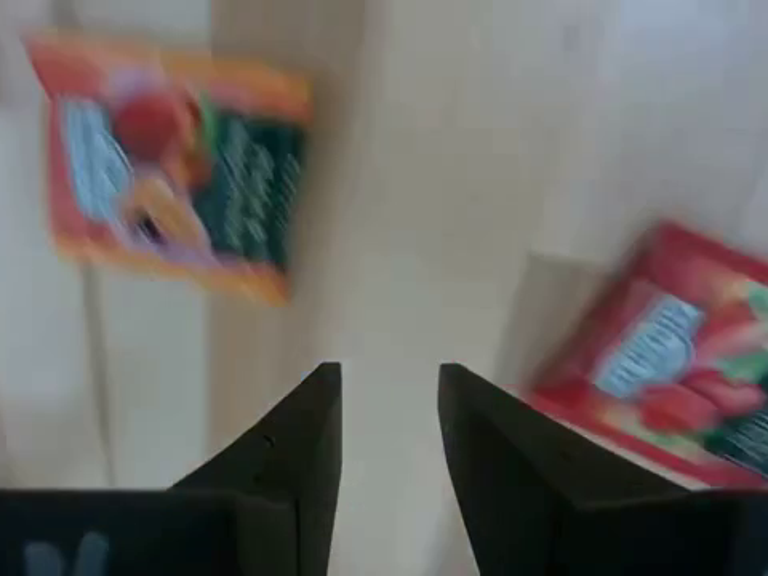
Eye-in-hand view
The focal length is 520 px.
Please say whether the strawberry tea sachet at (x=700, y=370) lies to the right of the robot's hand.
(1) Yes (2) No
1

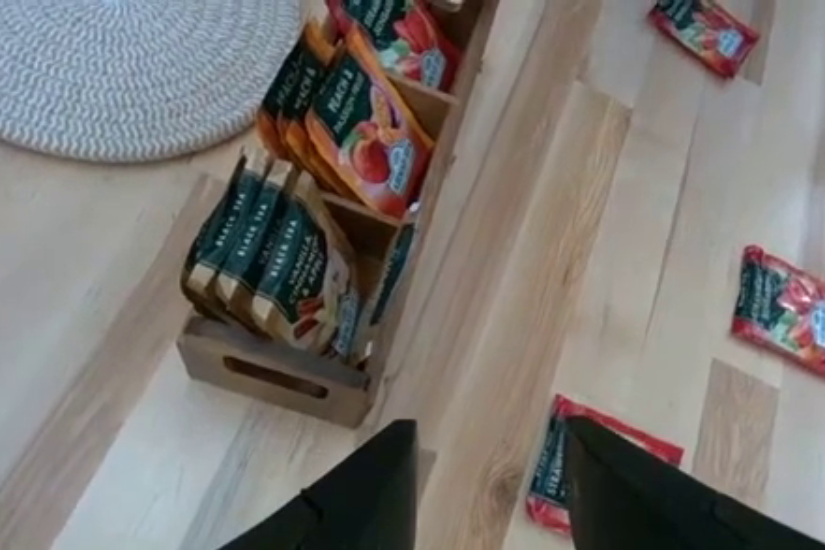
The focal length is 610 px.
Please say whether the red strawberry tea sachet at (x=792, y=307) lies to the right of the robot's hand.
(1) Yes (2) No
1

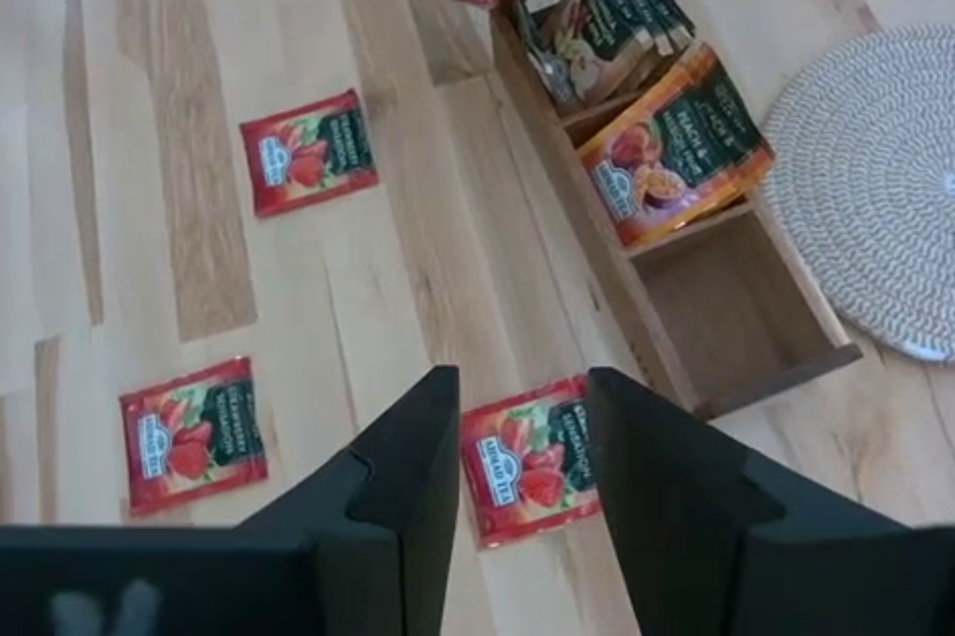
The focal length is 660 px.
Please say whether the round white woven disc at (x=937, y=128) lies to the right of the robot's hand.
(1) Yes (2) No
1

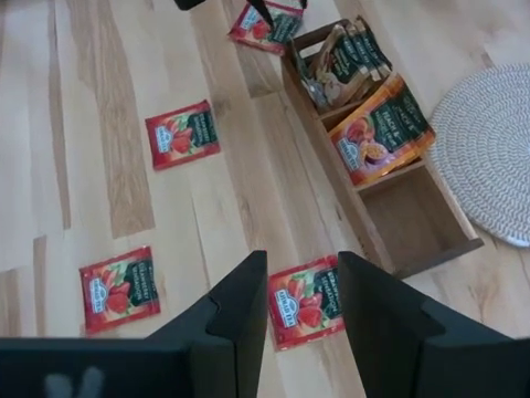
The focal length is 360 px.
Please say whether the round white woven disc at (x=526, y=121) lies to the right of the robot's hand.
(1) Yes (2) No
1

